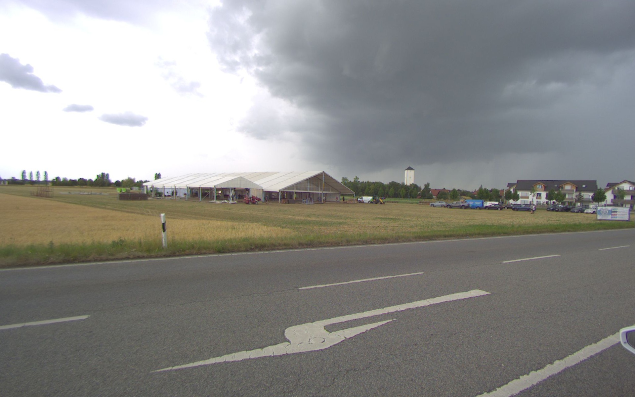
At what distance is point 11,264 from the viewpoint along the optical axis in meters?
6.73

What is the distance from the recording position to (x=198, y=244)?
9047 millimetres

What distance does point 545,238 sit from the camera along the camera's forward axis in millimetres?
13914

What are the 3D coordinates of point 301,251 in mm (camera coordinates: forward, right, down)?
(9119, -528, 1357)

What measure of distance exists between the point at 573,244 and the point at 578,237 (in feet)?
11.3

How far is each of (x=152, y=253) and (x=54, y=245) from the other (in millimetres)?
2915

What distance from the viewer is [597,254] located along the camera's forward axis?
9605mm

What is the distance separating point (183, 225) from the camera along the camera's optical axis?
15558 mm

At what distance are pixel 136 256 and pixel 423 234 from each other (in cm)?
1052

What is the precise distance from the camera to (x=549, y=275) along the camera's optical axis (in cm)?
679

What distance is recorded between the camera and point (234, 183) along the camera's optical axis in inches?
2613

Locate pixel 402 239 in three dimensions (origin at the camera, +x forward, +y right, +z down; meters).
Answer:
(12.36, 3.14, 1.41)

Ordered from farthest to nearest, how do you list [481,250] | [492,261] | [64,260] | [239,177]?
[239,177] → [481,250] → [492,261] → [64,260]

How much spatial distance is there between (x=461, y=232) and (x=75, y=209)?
2650 cm

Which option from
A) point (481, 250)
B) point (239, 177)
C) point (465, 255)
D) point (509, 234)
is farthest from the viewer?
point (239, 177)

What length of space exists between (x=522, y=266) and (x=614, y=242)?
836 centimetres

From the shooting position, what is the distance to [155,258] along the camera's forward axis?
7.72 meters

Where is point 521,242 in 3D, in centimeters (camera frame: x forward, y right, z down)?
(1225, 758, 150)

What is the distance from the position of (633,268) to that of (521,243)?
4.09 m

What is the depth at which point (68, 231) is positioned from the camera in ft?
41.2

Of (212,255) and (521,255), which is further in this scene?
(521,255)

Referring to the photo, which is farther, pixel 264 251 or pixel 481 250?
pixel 481 250

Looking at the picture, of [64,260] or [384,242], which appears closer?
[64,260]
